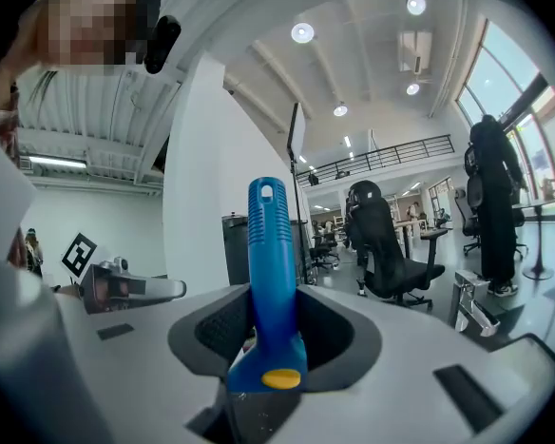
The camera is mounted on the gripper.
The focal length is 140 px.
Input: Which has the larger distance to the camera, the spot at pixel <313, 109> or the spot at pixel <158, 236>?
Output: That's the spot at pixel <313, 109>.
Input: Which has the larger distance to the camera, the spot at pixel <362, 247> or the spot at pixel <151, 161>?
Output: That's the spot at pixel <151, 161>.
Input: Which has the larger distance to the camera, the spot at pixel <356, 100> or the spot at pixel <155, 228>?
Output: That's the spot at pixel <356, 100>.
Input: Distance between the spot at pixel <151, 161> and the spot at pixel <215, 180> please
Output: About 2.37 meters, straight-line.
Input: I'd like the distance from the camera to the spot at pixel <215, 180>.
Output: Close to 0.71 meters.
